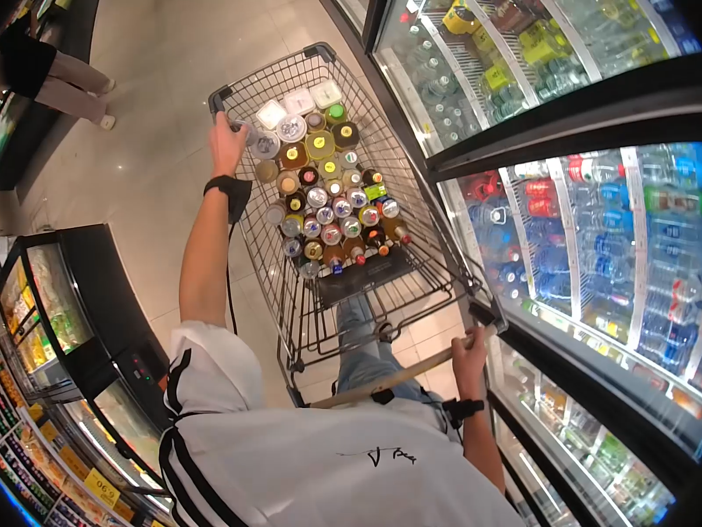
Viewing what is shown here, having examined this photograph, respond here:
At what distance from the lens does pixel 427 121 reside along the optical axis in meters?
0.934

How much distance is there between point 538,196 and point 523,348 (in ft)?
1.631

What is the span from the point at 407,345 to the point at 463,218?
0.817 metres

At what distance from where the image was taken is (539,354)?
64.8cm

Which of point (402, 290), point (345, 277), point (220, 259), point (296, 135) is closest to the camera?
point (220, 259)

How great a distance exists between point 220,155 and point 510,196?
891 millimetres

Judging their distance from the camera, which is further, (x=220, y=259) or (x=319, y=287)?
(x=319, y=287)

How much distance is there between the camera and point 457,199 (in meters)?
1.010

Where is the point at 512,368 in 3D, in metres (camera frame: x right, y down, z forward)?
(0.827, 0.541, 1.121)

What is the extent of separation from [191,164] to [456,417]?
1.654m

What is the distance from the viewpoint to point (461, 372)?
0.476 m

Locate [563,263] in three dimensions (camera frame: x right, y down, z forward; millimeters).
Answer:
(753, 9, 736)

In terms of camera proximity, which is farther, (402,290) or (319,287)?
(402,290)

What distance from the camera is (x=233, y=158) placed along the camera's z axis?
422 millimetres

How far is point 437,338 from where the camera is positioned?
4.875 ft

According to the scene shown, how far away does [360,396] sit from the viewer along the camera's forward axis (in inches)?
21.38

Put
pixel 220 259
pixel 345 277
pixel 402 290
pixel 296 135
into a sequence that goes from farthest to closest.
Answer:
pixel 402 290 > pixel 345 277 > pixel 296 135 > pixel 220 259

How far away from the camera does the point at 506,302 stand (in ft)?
3.337

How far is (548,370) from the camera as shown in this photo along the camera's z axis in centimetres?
59.9

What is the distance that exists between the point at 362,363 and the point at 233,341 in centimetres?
51.4

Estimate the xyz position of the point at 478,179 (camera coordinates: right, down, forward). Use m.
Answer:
(0.542, -0.352, 1.015)

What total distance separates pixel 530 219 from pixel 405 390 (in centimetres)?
75.1

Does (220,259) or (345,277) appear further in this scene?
(345,277)
